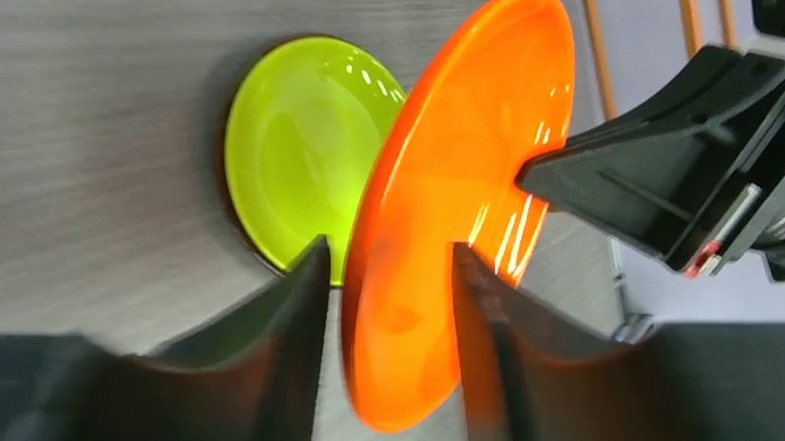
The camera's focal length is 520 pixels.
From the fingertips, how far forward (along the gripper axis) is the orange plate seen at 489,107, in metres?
0.067
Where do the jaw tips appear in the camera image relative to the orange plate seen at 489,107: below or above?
below
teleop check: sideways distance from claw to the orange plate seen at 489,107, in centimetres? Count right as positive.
+3.5
